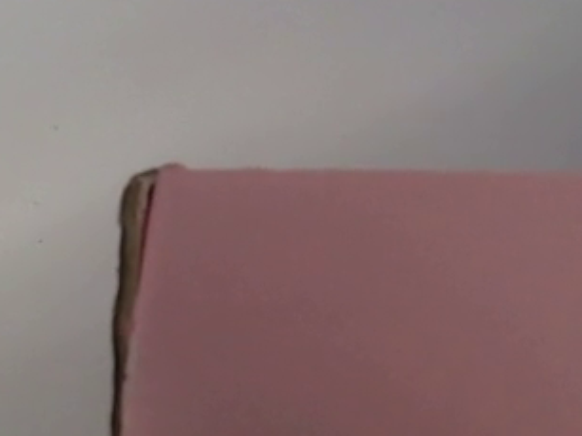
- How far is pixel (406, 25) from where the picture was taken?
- I'd say 24.6cm.
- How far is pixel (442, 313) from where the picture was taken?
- I'd say 6.7cm.
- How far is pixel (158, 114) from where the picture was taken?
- I'd say 21.7cm.
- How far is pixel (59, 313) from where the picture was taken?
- I'd say 16.9cm.
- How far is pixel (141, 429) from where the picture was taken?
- I'd say 5.9cm.
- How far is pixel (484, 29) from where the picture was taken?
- I'd say 24.5cm.
